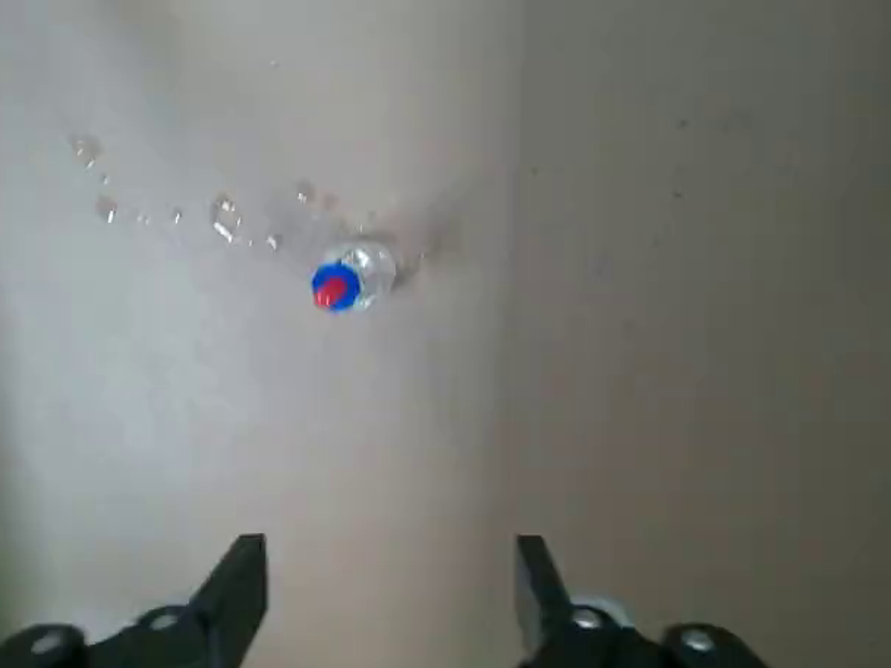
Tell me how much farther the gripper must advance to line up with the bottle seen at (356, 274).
Something like 0.270 meters.
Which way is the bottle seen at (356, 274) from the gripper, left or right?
Left, judging by the image.
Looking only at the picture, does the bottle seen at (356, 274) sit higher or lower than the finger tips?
In the picture, the bottle seen at (356, 274) appears higher than the finger tips.
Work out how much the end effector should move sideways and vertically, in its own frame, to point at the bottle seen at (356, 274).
Go 0.043 meters to the left and 0.082 meters up.
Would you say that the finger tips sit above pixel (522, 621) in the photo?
Yes.
